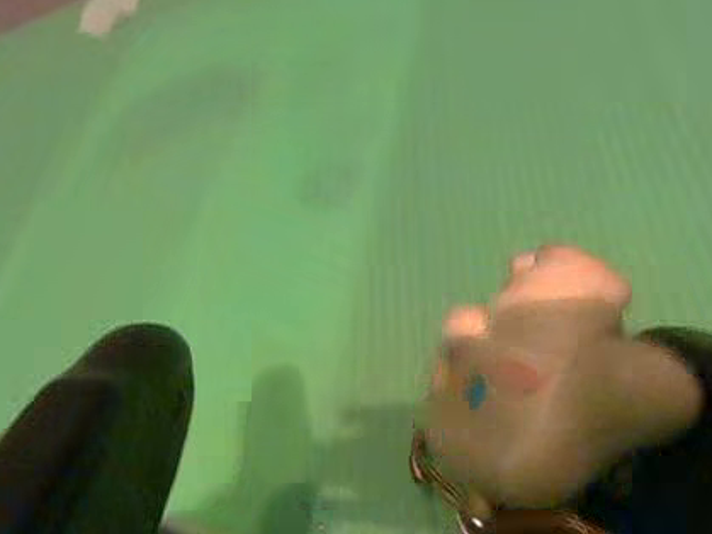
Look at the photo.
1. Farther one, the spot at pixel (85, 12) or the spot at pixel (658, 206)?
the spot at pixel (85, 12)
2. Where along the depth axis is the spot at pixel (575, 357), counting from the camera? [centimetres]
about 8.4 cm
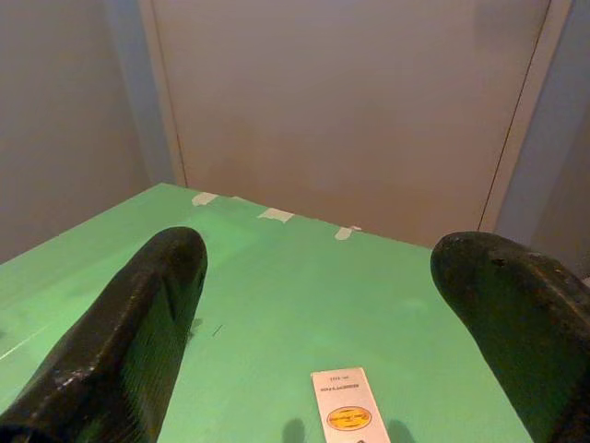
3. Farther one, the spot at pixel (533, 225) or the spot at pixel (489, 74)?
the spot at pixel (533, 225)
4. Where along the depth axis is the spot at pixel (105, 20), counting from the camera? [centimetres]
about 94.1 cm
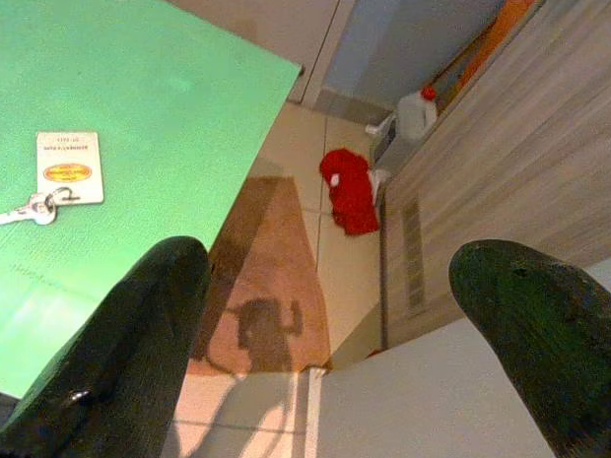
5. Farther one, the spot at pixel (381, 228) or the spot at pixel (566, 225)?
the spot at pixel (381, 228)
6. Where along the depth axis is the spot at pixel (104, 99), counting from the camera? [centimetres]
about 40.7 cm
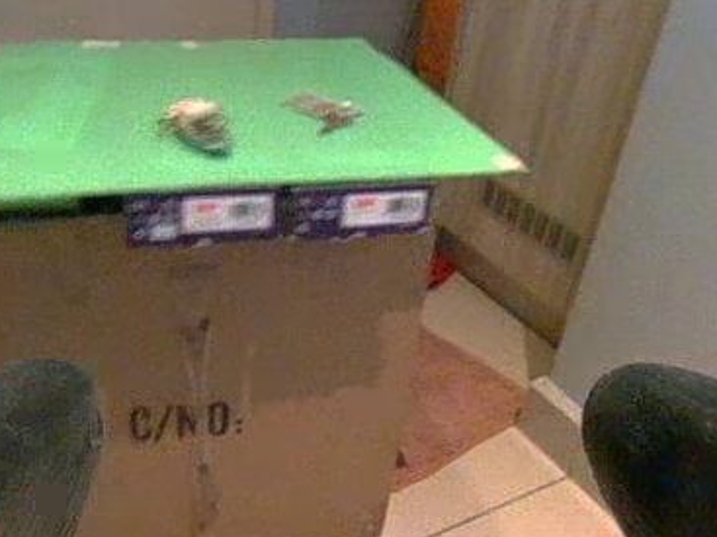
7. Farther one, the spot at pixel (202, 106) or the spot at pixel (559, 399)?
the spot at pixel (559, 399)
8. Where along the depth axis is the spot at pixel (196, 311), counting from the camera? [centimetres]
about 76.5 cm
